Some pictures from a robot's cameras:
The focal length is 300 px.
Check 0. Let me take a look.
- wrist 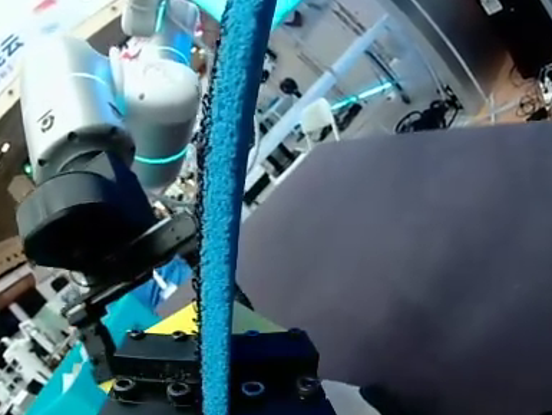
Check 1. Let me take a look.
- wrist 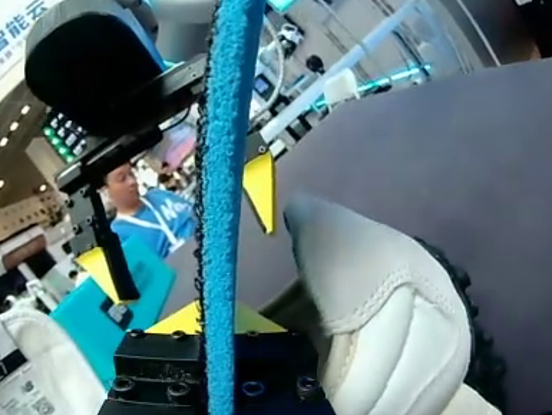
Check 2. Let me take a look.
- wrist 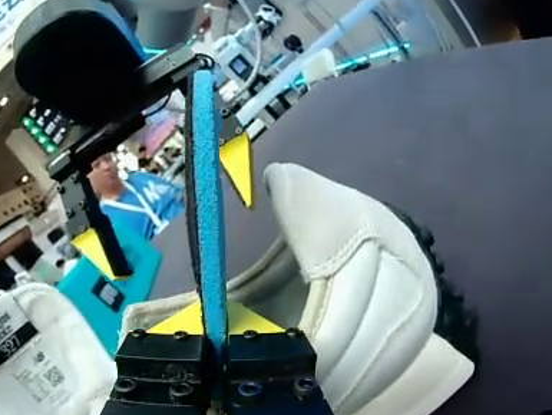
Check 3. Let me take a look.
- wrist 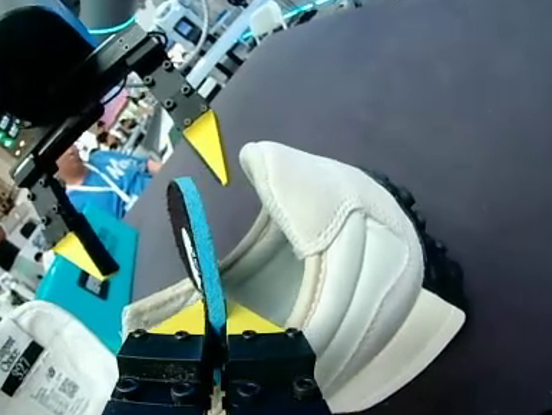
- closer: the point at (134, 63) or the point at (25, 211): point at (134, 63)
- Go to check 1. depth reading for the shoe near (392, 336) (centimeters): 7.2
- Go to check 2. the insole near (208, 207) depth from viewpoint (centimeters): 8.6
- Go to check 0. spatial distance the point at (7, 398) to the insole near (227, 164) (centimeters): 589.8
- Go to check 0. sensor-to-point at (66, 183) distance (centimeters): 13.1
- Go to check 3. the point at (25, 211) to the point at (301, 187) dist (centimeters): 816.1
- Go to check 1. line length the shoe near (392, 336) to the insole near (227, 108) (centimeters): 6.9
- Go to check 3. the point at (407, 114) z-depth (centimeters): 23.5
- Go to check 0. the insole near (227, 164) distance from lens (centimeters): 4.6
